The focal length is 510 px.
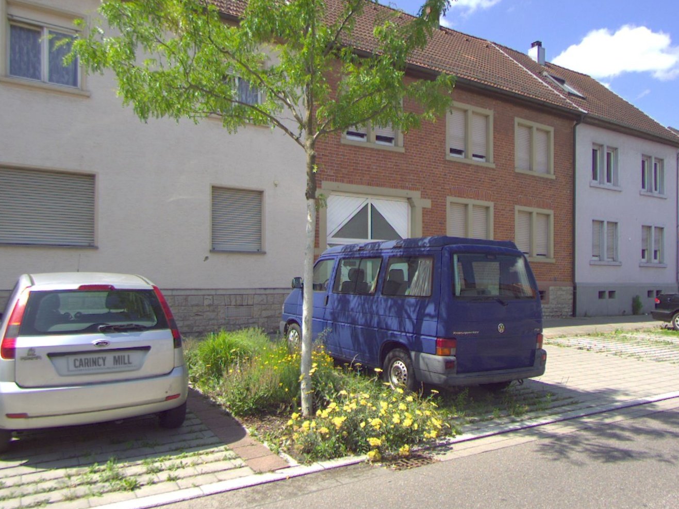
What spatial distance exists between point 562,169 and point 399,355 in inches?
617

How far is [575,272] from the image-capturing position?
19481mm

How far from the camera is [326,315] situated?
773 centimetres

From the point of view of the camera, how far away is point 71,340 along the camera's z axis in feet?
13.1

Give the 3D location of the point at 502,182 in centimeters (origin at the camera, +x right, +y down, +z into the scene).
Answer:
(547, -231, 1734)

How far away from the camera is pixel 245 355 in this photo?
696cm

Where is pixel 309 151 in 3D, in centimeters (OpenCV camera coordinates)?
(-33, -108, 556)

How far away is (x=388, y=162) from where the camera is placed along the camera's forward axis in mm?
14711

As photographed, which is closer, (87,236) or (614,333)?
(87,236)

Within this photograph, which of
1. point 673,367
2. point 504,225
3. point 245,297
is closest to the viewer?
point 673,367

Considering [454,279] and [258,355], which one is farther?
[258,355]

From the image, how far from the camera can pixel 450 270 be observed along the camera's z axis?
19.2 ft

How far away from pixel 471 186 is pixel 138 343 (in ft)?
45.7

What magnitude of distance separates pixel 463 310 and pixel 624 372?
411cm

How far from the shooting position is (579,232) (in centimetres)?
1966

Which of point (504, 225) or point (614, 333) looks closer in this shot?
point (614, 333)

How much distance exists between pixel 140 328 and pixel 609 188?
20895 millimetres

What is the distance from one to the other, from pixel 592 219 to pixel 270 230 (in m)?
14.0

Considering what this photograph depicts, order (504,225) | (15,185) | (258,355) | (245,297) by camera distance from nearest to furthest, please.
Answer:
(258,355) → (15,185) → (245,297) → (504,225)

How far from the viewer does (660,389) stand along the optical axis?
282 inches

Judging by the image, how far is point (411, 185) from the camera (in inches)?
594

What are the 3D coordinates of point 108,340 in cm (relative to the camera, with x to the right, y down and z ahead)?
(-190, 68, 408)

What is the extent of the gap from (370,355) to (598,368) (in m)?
4.29
